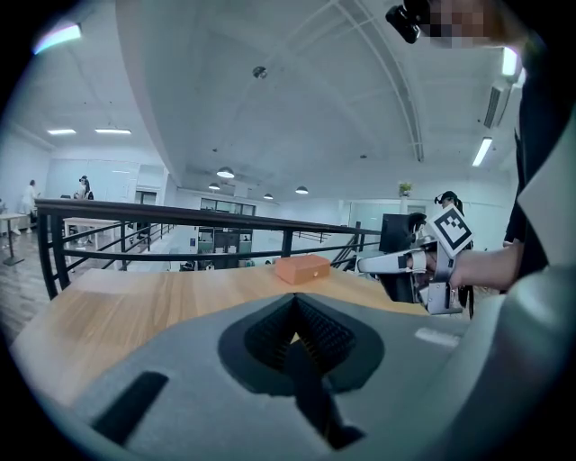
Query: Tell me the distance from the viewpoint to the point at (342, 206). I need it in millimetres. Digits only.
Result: 6058
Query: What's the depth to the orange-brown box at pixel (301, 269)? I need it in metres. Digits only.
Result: 0.550
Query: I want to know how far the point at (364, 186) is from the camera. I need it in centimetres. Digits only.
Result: 474.1
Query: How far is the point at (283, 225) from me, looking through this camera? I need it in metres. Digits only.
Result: 0.912
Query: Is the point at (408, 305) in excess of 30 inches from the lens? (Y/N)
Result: N
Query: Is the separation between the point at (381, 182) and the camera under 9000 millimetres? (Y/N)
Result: Y
